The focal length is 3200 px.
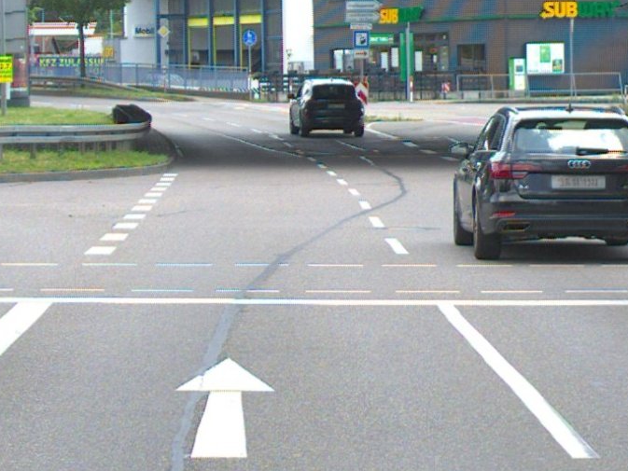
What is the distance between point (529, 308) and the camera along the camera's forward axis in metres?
23.1

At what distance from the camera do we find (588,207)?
2841 cm

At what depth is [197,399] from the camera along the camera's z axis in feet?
52.1

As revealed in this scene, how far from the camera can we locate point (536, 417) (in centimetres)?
1533

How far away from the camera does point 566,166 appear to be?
2849 cm

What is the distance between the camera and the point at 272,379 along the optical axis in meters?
17.1
